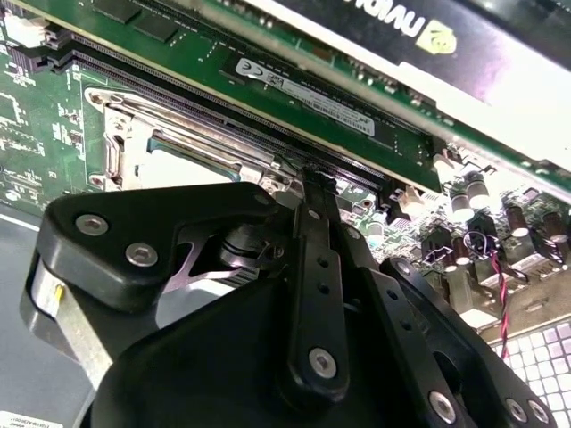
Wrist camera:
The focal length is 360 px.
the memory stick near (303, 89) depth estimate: 11 cm.
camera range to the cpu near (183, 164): 16 cm.
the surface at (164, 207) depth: 9 cm.
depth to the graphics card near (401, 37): 4 cm.
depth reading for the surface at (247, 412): 6 cm.
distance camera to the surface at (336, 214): 13 cm.
